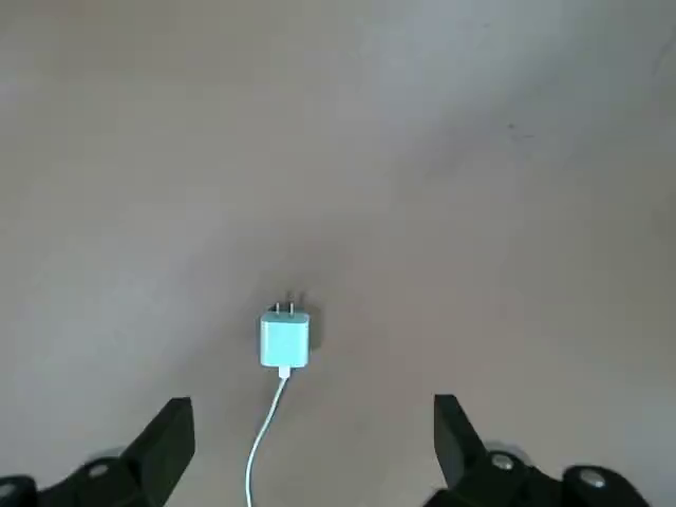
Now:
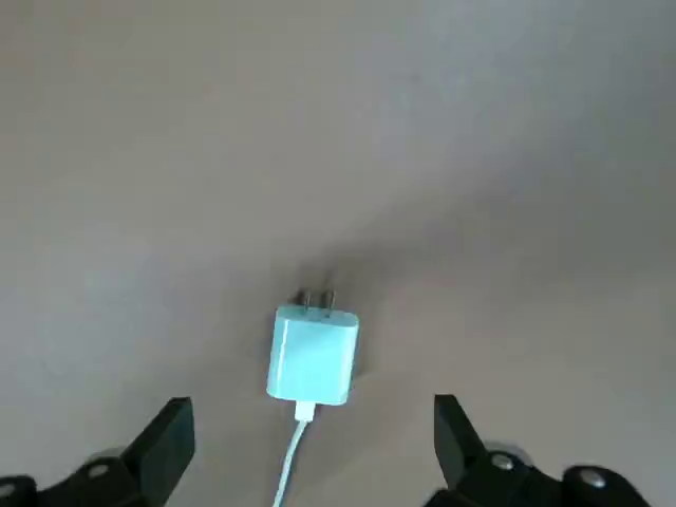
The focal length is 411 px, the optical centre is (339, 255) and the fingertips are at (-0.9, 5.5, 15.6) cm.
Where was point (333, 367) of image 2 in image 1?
[297, 348]
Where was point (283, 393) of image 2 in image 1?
[269, 362]
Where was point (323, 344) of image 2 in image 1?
[290, 335]
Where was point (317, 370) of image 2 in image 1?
[287, 349]
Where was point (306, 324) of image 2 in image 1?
[279, 324]
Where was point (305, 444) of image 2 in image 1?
[287, 392]
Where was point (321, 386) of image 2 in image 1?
[291, 358]
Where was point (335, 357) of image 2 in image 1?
[297, 342]
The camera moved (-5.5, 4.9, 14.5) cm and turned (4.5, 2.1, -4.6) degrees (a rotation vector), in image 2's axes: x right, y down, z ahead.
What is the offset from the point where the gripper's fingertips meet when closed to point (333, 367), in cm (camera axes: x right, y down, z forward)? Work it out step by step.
In image 1: (297, 348)
Lens distortion: small
Corrected for the turn = (297, 348) rotated by (-4.5, -2.1, 4.6) degrees = (272, 379)
Parallax in x = 272 - 333 = -61 px
Pixels from centre = 272 - 339 = -67 px
Depth = (focal length * move right - pixels from centre * move ahead) / parallax = (411 * (-5.5) - (-67) * 14.5) / (-61) = (-2260.5 - (-971.5)) / (-61) = -1289 / (-61) = 21.1 cm
Right of the camera = (x - centre x) * depth / focal length = (333 - 339) * 21.1 / 411 = -0.3 cm
Down from the camera = (y - centre y) * depth / focal length = (367 - 255) * 21.1 / 411 = 5.7 cm
Offset = (right, down, depth) - fingertips = (-0.3, 5.7, 21.1) - (-0.9, 5.5, 15.6) = (0.6, 0.2, 5.5) cm
Between the fingers? no
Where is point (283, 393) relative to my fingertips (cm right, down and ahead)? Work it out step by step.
In image 1: (269, 362)
Lens distortion: small
Corrected for the turn = (269, 362) rotated by (-4.5, -2.1, 4.6) degrees = (242, 391)
Parallax in x = 242 - 283 = -41 px
Pixels from centre = 242 - 339 = -97 px
Depth = (focal length * move right - pixels from centre * move ahead) / parallax = (411 * (-5.5) - (-97) * 14.5) / (-41) = (-2260.5 - (-1406.5)) / (-41) = -854 / (-41) = 20.8 cm
Right of the camera = (x - centre x) * depth / focal length = (283 - 339) * 20.8 / 411 = -2.8 cm
Down from the camera = (y - centre y) * depth / focal length = (393 - 255) * 20.8 / 411 = 7.0 cm
Offset = (right, down, depth) - fingertips = (-2.8, 7.0, 20.8) - (-0.9, 5.5, 15.6) = (-1.9, 1.5, 5.2) cm
Between the fingers? no
